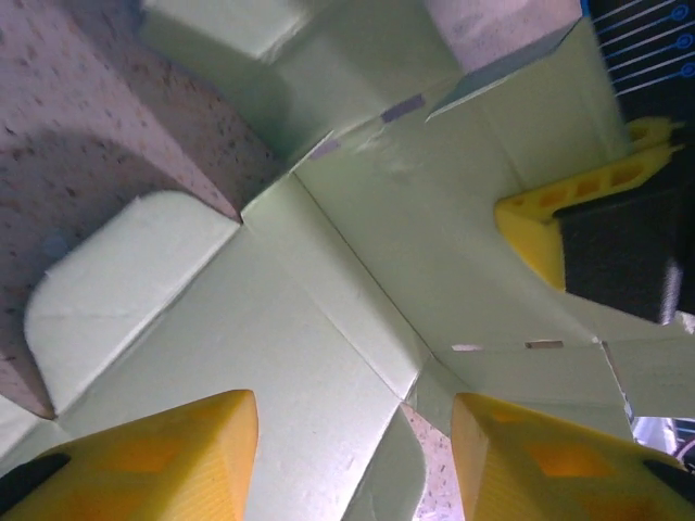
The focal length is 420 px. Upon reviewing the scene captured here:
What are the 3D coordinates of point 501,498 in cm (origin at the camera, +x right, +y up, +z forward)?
(2.3, -3.6, 6.3)

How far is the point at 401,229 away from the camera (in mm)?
209

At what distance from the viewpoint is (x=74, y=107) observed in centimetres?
15.1

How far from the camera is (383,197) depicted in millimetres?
198

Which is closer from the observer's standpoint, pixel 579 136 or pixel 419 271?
pixel 579 136

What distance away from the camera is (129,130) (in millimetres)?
163

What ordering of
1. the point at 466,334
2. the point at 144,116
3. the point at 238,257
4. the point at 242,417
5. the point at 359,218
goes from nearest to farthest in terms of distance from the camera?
the point at 242,417
the point at 144,116
the point at 238,257
the point at 359,218
the point at 466,334

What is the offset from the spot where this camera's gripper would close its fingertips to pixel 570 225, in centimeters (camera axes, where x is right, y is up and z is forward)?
(7.2, 4.6, 4.4)

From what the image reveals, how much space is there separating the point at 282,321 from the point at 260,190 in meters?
0.063

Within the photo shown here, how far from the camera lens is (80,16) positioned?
156mm

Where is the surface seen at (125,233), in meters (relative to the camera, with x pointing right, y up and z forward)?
(-0.084, 0.010, 0.159)

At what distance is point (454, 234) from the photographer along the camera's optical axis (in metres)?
0.195

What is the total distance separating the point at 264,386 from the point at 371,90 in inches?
5.27

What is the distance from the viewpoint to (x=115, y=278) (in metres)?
0.155

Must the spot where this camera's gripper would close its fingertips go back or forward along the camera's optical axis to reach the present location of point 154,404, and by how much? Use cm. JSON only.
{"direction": "forward", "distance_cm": 6.7}

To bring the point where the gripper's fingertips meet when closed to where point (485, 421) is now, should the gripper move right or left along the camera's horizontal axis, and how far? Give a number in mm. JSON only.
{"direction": "right", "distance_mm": 23}

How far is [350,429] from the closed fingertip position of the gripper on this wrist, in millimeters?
139

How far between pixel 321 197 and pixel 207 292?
0.076 metres

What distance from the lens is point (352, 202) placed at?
0.211 metres

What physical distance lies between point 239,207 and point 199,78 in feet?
0.193

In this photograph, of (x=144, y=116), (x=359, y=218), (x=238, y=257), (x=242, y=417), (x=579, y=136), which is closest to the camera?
(x=242, y=417)

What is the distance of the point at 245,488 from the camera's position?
86 millimetres

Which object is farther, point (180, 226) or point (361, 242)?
point (361, 242)

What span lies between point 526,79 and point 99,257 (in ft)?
0.517

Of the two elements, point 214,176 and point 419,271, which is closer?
point 214,176

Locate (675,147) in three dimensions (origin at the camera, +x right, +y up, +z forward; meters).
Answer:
(0.100, 0.034, 0.127)

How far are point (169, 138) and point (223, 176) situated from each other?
0.026 metres
